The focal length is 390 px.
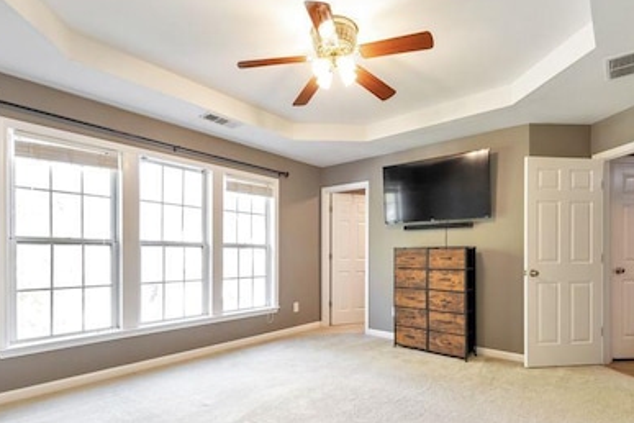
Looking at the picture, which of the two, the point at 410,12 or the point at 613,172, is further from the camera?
the point at 613,172

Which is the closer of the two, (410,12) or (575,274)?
(410,12)

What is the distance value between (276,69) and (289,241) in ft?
8.35

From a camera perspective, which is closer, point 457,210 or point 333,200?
point 457,210

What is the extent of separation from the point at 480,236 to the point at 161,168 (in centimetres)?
353

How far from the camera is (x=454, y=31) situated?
2.81 meters

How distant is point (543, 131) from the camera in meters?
4.06

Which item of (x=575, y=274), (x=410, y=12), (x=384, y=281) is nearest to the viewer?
(x=410, y=12)

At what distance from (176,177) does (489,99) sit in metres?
3.22

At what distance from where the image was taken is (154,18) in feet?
8.90

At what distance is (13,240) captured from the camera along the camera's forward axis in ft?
9.87

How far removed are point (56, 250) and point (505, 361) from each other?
4.36m

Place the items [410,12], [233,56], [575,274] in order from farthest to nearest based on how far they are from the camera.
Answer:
[575,274]
[233,56]
[410,12]

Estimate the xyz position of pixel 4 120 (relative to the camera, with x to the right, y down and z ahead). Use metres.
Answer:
(-2.35, -0.66, 3.04)

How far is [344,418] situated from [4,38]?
3.28 m

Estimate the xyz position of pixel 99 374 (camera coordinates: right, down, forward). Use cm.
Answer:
(-192, 145, 330)

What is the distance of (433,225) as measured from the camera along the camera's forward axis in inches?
187

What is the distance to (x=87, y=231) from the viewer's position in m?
3.46

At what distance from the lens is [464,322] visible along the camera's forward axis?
3.93m

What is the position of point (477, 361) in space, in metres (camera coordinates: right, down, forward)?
(1.67, 1.57, 3.87)

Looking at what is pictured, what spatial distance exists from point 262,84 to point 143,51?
976 mm

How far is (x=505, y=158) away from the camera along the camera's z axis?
422 cm

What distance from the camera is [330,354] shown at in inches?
162
